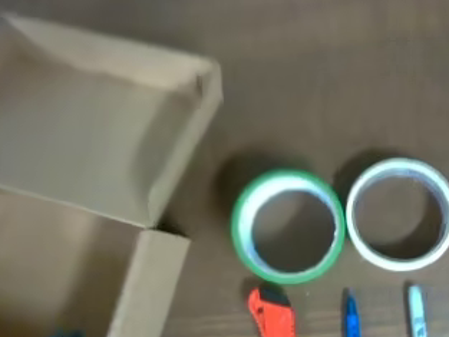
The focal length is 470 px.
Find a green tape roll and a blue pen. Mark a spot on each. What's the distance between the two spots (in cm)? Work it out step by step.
Green tape roll: pixel (279, 182), depth ~ 38.0 cm
Blue pen: pixel (352, 321), depth ~ 38.7 cm
Gap across the image ~ 13.1 cm
Depth gap = 38.7 - 38.0 = 0.7 cm
Distance = sqrt(gap across the image**2 + depth gap**2) = sqrt(13.1**2 + 0.7**2) = 13.1 cm
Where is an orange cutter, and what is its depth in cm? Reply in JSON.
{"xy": [268, 303], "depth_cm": 39.1}
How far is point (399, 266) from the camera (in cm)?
37.8
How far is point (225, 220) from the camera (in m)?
0.421
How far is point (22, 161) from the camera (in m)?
0.350
